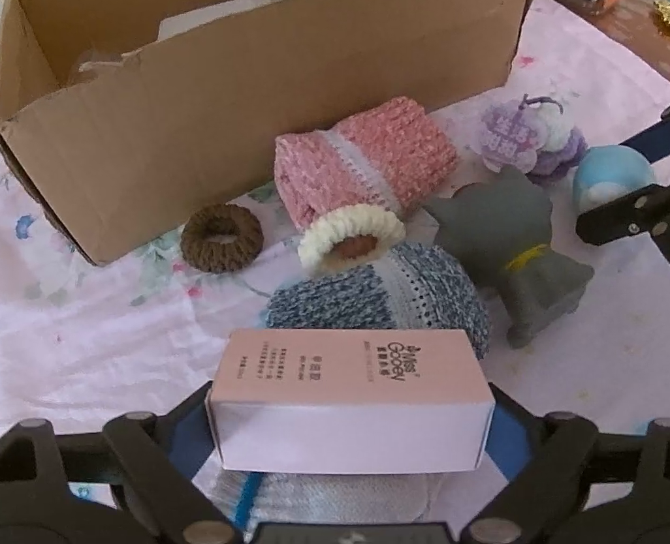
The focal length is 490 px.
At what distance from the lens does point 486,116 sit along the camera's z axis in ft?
0.76

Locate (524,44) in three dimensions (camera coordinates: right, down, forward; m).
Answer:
(0.145, -0.177, 0.327)

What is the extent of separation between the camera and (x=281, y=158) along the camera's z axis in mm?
231

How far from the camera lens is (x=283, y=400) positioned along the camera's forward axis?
0.13 m

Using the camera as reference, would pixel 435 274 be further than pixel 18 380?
No

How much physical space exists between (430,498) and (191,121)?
0.18 m

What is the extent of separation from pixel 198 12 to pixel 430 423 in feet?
1.04

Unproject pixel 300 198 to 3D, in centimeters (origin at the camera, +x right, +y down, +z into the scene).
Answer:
(-1.6, -3.5, 22.8)

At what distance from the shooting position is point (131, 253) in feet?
0.80

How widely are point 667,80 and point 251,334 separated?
38.1 cm

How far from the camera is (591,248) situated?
0.745ft

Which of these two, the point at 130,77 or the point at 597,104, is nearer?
the point at 130,77

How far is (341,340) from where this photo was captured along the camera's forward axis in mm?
151

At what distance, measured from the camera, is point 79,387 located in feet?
0.67

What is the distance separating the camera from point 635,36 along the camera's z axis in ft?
1.13

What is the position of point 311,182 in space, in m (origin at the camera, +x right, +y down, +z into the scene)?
(-0.011, -0.041, 0.220)

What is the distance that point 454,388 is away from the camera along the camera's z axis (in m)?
0.13

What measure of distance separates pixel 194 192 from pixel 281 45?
0.09 m

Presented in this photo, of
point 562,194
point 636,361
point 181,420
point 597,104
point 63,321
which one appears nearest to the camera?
point 181,420

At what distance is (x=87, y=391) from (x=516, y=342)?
0.646ft

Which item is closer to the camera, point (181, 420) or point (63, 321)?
point (181, 420)

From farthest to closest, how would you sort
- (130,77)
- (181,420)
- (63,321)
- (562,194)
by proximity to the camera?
(562,194), (63,321), (130,77), (181,420)

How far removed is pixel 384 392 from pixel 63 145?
0.16 m
